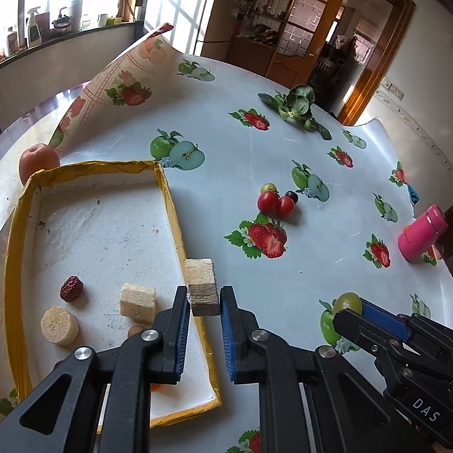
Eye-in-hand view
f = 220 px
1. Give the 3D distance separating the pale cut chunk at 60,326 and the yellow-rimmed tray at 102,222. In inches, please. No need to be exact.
6 in
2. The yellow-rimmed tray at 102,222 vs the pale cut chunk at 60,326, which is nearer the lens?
The pale cut chunk
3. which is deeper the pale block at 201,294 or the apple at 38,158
The apple
